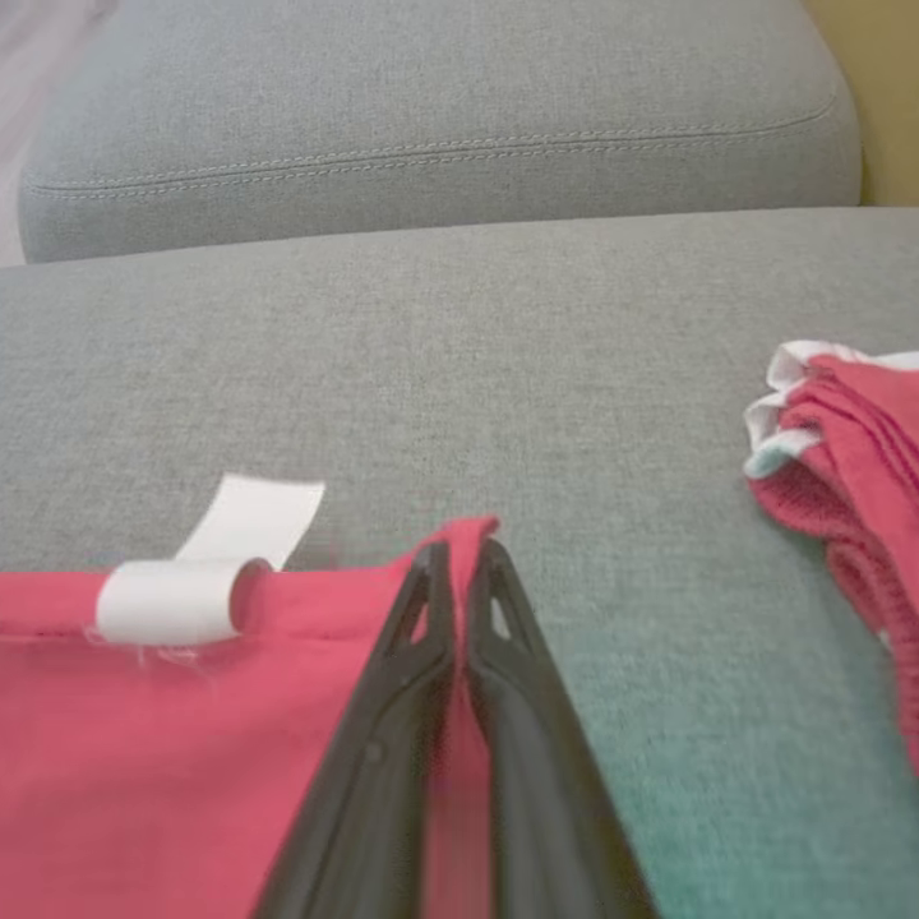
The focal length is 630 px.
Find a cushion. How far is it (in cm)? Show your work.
Position in the image: (262, 119)
Endpoints: (37, 134), (840, 77)
Size in the image = √((840 − 37)² + (134 − 77)²) = 805 px
Physical size ≈ 49.7 cm
Distance = focal length × physical size ÷ size in the image = 630 × 49.7 ÷ 805 = 38.9 cm
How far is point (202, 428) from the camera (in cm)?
18.9
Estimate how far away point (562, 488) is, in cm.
16.8
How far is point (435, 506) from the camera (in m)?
0.167
